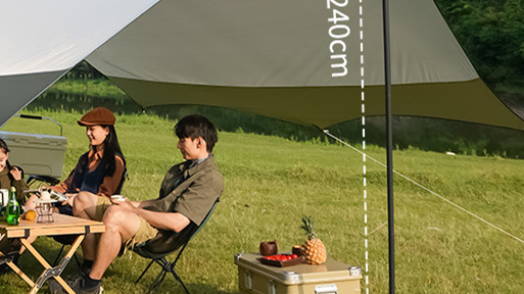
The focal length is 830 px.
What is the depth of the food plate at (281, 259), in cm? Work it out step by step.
Opposite edges: (260, 261), (303, 258)
Physical size ≈ 20.4 cm
Size in pixels = √((303 − 260)² + (261 − 258)²) = 43 px
Depth = focal length × physical size ÷ size in pixels = 830 × 20.4 ÷ 43 = 393.8 cm
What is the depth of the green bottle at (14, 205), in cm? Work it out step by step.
Opposite edges: (13, 186), (13, 225)
Physical size ≈ 19.5 cm
Size in pixels = 225 − 186 = 39 px
Depth = focal length × physical size ÷ size in pixels = 830 × 19.5 ÷ 39 = 415.0 cm
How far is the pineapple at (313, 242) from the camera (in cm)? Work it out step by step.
Opposite edges: (309, 216), (312, 265)
Physical size ≈ 22.6 cm
Size in pixels = √((312 − 309)² + (265 − 216)²) = 49 px
Depth = focal length × physical size ÷ size in pixels = 830 × 22.6 ÷ 49 = 382.8 cm
